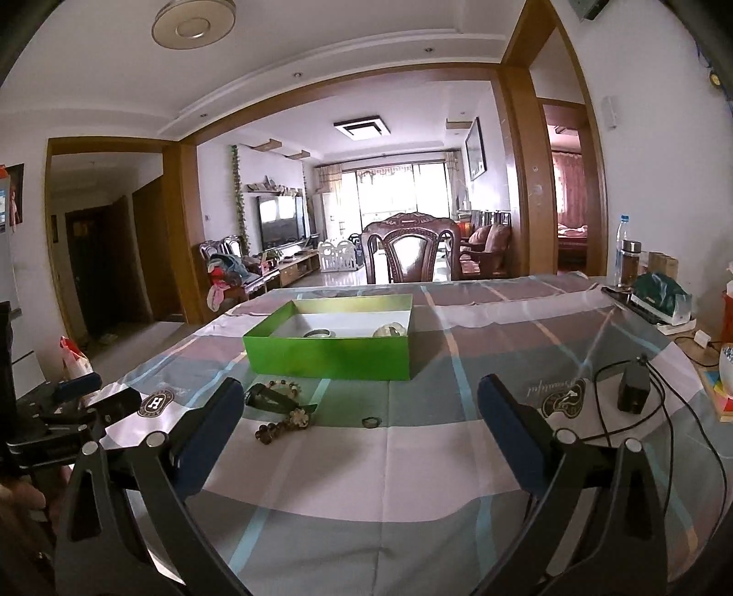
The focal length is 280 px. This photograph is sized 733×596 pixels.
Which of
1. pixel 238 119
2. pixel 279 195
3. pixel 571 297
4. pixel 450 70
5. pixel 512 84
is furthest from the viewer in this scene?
pixel 279 195

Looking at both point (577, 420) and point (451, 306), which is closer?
point (577, 420)

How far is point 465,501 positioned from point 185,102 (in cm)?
337.6

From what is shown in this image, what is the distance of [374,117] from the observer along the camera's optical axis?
12.018 ft

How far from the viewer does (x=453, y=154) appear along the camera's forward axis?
5164mm

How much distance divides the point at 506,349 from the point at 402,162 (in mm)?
5740

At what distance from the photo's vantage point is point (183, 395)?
391 mm

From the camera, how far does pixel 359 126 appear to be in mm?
3931

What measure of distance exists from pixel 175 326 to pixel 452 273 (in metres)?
3.505

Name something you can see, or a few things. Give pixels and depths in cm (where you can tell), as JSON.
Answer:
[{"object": "green box", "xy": [328, 355], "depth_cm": 41.5}, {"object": "black-strapped watch", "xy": [270, 398], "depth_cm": 35.6}, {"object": "beaded bracelet", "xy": [280, 427]}, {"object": "black adapter", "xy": [633, 388]}, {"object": "pale bracelet", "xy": [391, 330]}, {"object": "wooden chair", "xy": [412, 252], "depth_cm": 121.7}]

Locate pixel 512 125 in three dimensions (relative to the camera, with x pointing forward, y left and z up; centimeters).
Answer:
(178.6, -125.1, 144.1)

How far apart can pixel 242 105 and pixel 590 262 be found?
432.0 centimetres

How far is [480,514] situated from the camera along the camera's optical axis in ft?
0.576

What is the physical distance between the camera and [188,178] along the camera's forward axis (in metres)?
2.780

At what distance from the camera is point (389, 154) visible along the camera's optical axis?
17.706 feet

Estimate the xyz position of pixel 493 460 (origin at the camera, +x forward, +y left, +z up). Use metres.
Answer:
(0.233, -0.134, -0.167)

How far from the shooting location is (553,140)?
3.520 meters
